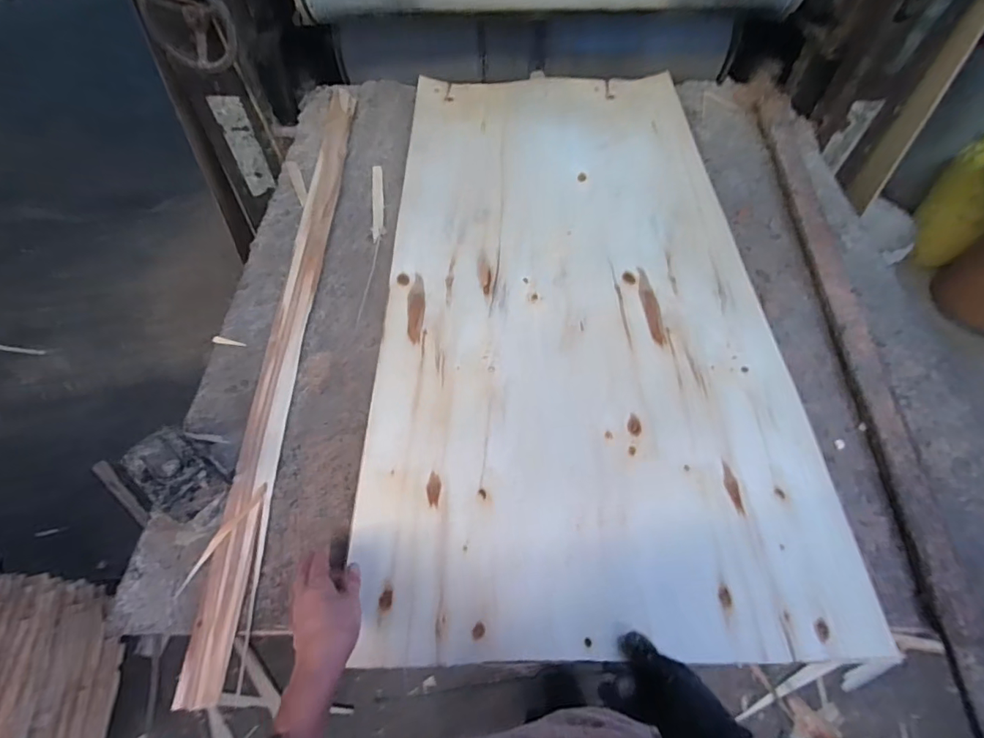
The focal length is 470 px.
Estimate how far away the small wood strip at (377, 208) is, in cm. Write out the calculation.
Endpoints: (378, 165), (378, 240)
True size ≈ 15.3 cm
Size in the image = 240 − 165 = 75 px
Distance = focal length × true size ÷ size in the image = 470 × 15.3 ÷ 75 = 95.9 cm
